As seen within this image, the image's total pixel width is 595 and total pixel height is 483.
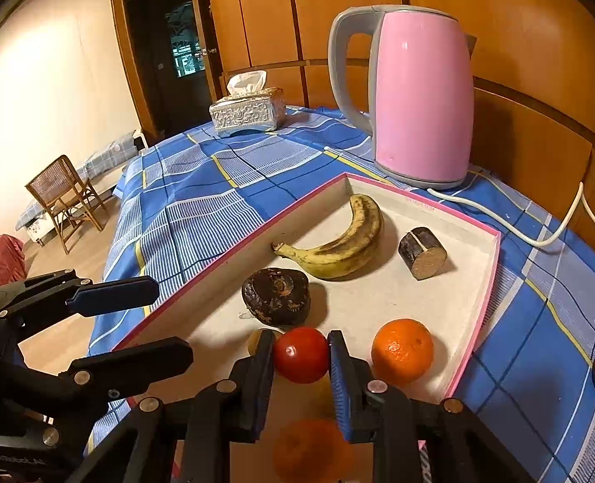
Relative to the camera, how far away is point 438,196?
28.2 cm

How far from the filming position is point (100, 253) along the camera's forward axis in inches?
48.63

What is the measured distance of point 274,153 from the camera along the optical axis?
452mm

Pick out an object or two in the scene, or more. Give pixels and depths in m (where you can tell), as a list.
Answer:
- red tomato (300,355): 0.099 m
- chair (65,195)
- pink-rimmed white tray (482,303): 0.145 m

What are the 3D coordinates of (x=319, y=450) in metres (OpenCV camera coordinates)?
(0.010, 0.094, 0.087)

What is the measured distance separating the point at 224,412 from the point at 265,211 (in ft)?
0.84

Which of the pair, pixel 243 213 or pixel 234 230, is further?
pixel 243 213

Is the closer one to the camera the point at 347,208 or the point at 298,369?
the point at 298,369

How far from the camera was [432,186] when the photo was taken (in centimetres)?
29.3

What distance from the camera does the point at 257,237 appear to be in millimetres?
225

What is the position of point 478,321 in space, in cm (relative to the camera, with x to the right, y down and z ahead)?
(11.8, 4.9, 13.1)

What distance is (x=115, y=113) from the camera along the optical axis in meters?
1.76

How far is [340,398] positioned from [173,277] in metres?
0.21

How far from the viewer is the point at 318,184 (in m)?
0.34

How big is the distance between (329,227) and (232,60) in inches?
47.37

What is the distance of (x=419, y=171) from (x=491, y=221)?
0.11 m

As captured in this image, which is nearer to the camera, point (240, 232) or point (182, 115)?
point (240, 232)

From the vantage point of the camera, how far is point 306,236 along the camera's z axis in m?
0.25
